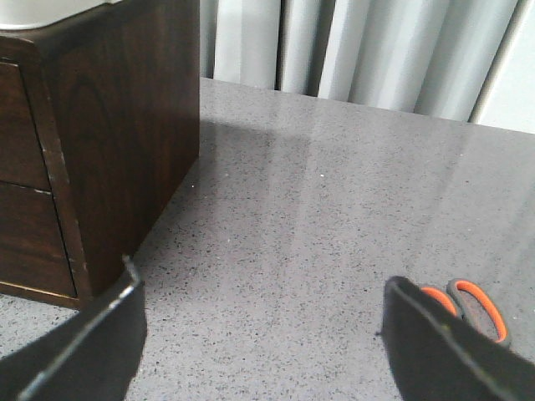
**Scanning the image from left to right, would you reach the scissors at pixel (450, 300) before or after the gripper?**
after

**Suppose a robot must pull the scissors, not push it, so it ends up further off-centre in the image. Which side of the scissors should the gripper hold, left or right?**
right

